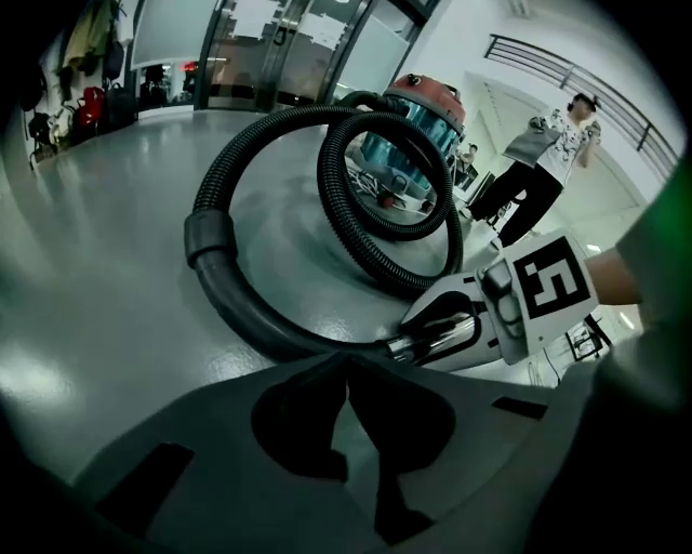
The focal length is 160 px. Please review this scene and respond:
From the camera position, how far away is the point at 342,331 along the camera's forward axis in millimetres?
205

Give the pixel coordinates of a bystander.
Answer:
(555, 146)

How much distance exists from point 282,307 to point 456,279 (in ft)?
0.70

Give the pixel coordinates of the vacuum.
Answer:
(416,118)

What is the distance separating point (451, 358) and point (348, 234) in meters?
0.20

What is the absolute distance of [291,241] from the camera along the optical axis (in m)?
0.27

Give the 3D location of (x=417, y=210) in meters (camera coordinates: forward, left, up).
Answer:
(0.608, -0.293, 0.257)

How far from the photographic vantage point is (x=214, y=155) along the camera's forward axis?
0.38 metres

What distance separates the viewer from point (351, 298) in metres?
0.25

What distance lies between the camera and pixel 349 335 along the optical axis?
206 mm

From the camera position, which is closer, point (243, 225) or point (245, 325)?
point (245, 325)

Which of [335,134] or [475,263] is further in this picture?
[475,263]

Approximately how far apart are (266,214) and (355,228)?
0.18m

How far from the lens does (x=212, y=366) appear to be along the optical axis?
0.401 ft

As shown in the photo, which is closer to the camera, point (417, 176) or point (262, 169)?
point (262, 169)

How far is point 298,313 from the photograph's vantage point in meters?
0.20

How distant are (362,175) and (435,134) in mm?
265

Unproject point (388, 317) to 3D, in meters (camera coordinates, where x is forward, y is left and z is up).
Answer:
(0.249, -0.068, -0.069)

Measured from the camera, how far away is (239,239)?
230 mm
